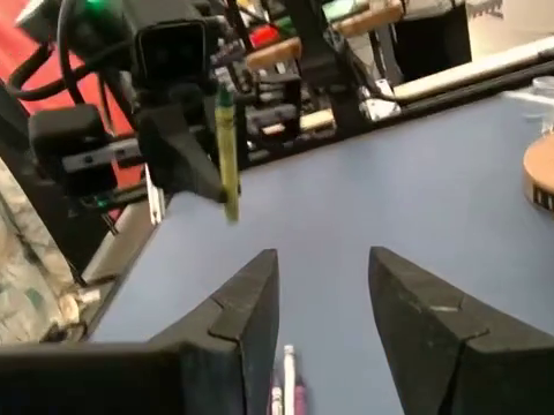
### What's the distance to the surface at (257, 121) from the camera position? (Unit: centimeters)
The camera is separated from the surface at (257, 121) by 29.9 cm.

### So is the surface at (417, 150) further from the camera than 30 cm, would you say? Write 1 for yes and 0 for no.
1

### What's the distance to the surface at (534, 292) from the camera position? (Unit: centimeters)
Looking through the camera, the surface at (534, 292) is about 29.0 cm away.

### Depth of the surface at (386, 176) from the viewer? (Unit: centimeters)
Along the camera's viewing axis, the surface at (386, 176) is 51.5 cm out.

